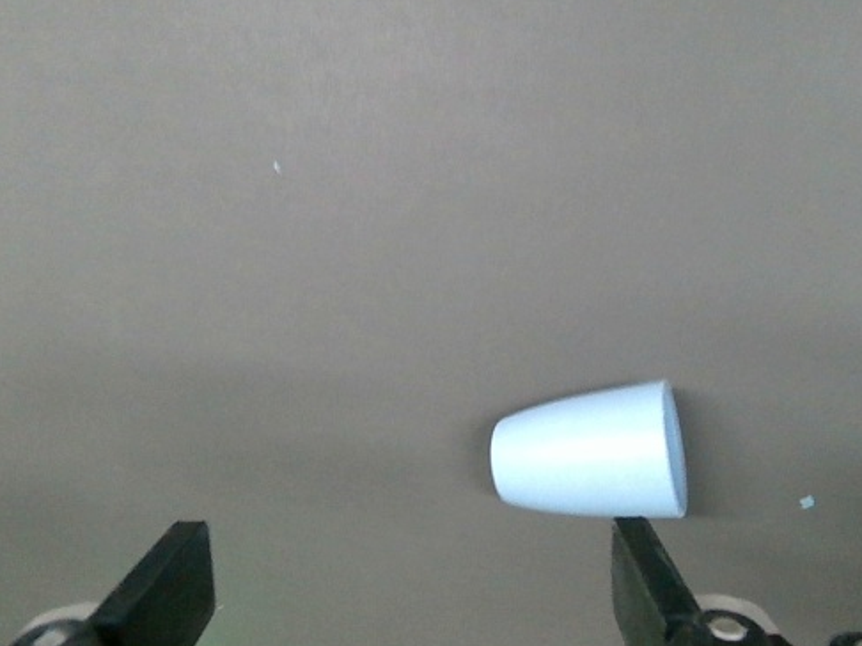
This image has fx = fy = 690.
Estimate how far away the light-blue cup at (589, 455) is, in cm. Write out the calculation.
True size: about 7.2 cm
Endpoints: (589, 393), (589, 515)
Size in the image = 515 - 393 = 122 px
Distance from the camera = focal length * true size / size in the image = 690 * 7.2 / 122 = 40.7 cm
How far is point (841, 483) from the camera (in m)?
0.416
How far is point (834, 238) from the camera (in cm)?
40.1
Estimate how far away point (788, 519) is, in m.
0.426
